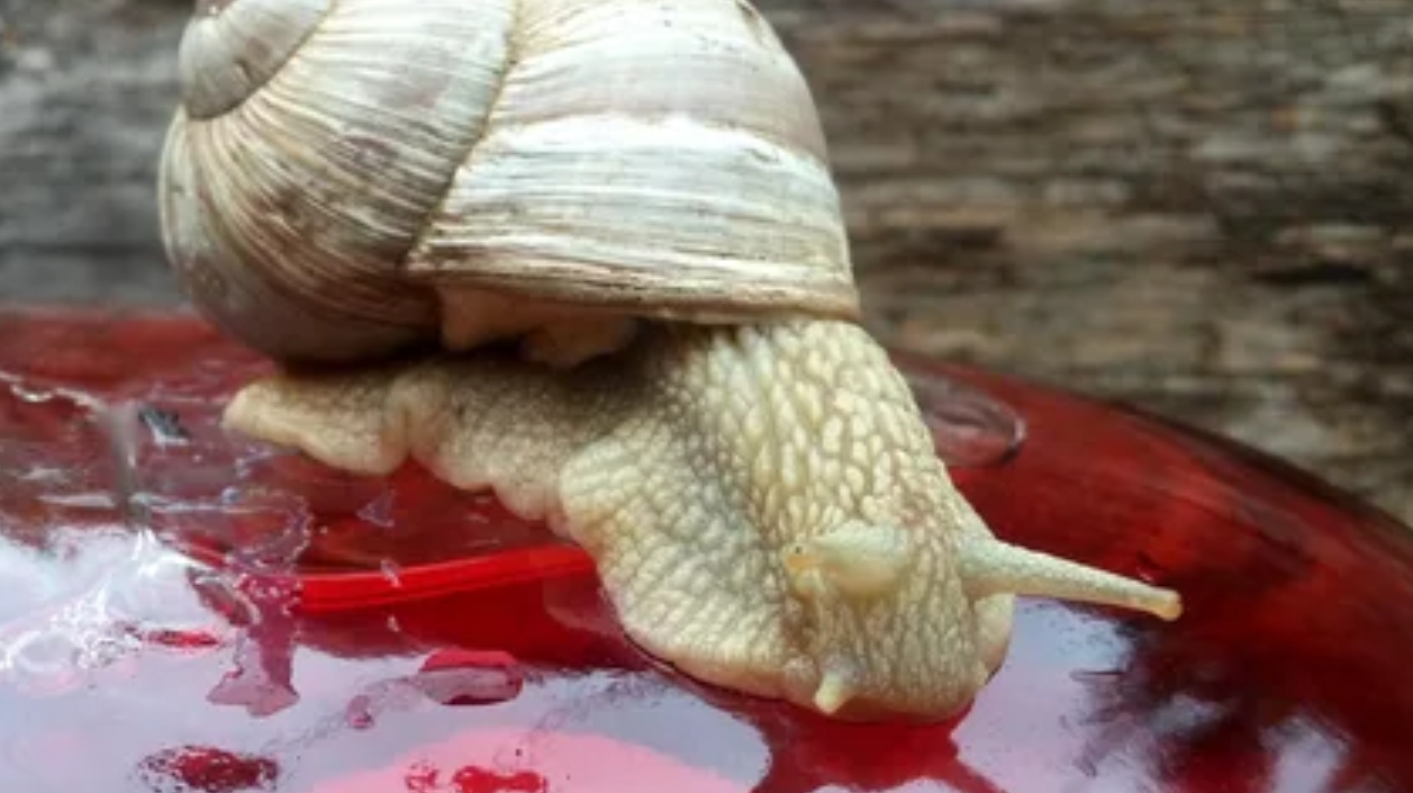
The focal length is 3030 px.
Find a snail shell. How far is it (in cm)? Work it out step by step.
Position in the image: (490, 140)
Opposite edges: (173, 119), (827, 167)
Apparent size = sqrt((827 - 173)**2 + (167 - 119)**2) = 656 px
Physical size ~ 3.7 cm
Depth = focal length * physical size / apparent size = 3030 * 3.7 / 656 = 17.1 cm
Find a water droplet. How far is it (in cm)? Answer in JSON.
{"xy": [207, 774], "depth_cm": 15.3}
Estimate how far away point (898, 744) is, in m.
0.158
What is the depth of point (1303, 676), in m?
0.166
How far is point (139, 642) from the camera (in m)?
0.161
